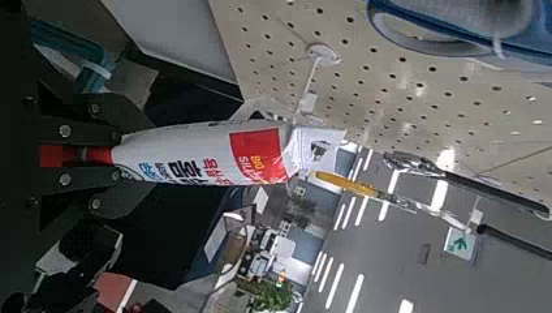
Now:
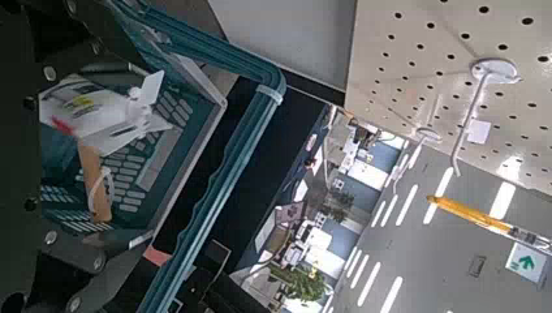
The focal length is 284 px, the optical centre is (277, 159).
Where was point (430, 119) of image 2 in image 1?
[306, 103]
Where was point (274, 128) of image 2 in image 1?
hidden
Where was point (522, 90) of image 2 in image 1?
[347, 70]
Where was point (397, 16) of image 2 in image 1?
[240, 10]
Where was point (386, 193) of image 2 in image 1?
[345, 196]
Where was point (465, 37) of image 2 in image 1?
[291, 26]
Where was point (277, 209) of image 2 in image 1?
[226, 215]
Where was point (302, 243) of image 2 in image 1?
[267, 253]
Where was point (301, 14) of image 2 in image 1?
[183, 15]
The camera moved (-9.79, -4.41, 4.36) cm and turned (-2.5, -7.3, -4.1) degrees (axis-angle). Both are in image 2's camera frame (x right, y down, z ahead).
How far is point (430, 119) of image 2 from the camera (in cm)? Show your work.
Match in image 1: (306, 103)
Lens distortion: small
Without the rotation = (306, 103) rotated by (2.5, 7.3, 4.1) degrees = (348, 92)
Disparity in x = 348 - 430 = -82 px
Pixels from centre = 348 - 277 = 71 px
Depth = (focal length * move right - pixels from centre * move ahead) / disparity = (284 * (-9.79) - 71 * 4.36) / (-82) = (-2780.36 - 309.56) / (-82) = -3089.92 / (-82) = 37.7 cm
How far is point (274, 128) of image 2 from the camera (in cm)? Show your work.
Match in image 1: hidden, so can't triangulate
Estimated depth ≈ 161.7 cm
